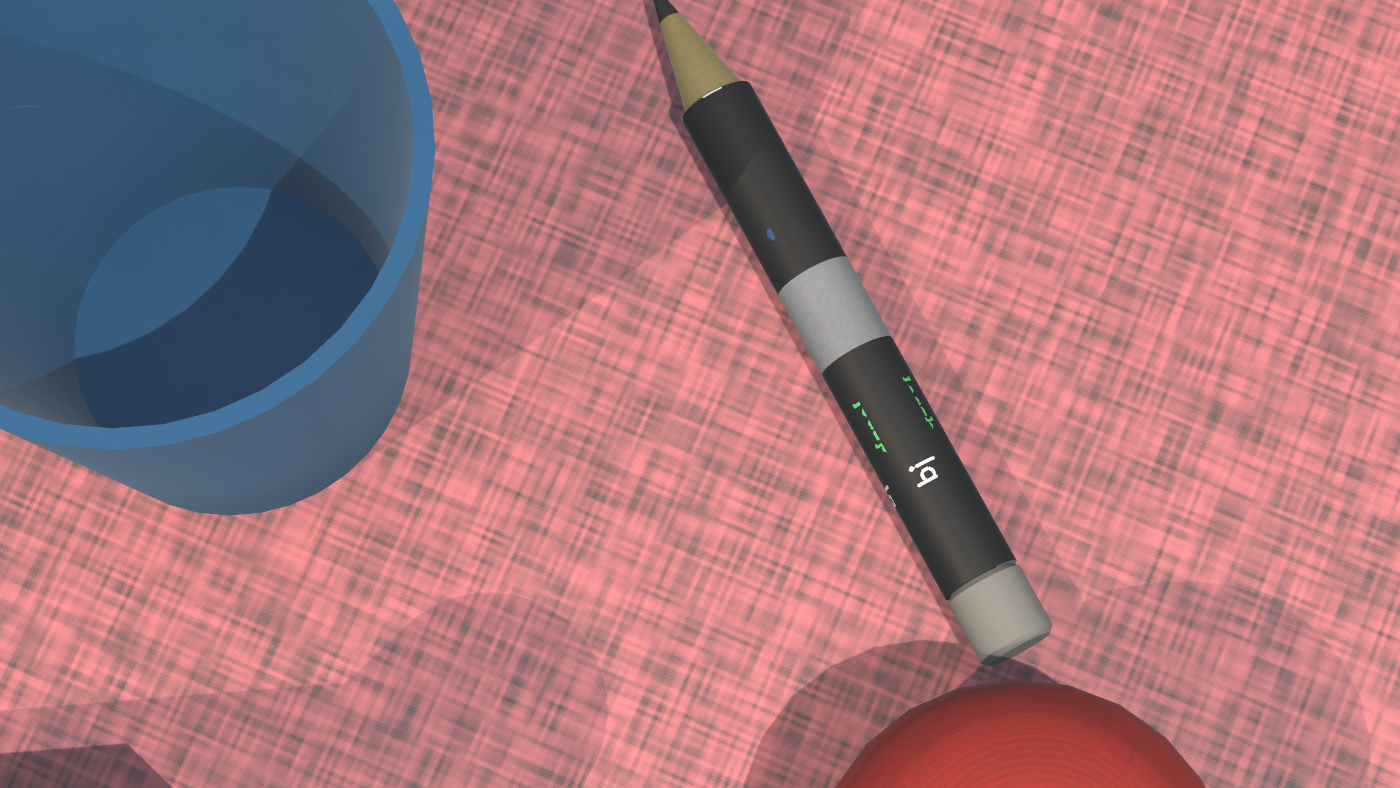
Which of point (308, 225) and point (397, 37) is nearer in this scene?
point (397, 37)

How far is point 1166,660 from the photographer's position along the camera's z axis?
501 millimetres

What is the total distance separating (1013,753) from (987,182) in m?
0.121

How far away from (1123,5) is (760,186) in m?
0.076

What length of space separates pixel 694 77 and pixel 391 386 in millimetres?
79

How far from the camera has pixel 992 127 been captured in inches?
20.67

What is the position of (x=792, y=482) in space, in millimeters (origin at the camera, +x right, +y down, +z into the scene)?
(16, 15, 509)

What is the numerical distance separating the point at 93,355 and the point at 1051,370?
6.39 inches

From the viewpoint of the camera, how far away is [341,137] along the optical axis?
0.483m

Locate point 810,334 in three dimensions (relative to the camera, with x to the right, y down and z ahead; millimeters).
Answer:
(18, -10, 505)

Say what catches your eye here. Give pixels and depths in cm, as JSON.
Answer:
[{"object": "marker", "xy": [854, 351], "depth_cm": 50.1}]

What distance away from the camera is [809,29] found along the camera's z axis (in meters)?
0.530

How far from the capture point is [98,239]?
51.1cm

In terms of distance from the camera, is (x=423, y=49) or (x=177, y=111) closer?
(x=177, y=111)

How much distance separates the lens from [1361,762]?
496 millimetres

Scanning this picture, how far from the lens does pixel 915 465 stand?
496mm

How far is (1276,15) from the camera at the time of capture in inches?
20.87

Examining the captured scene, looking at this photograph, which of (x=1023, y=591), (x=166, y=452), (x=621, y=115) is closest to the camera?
(x=166, y=452)
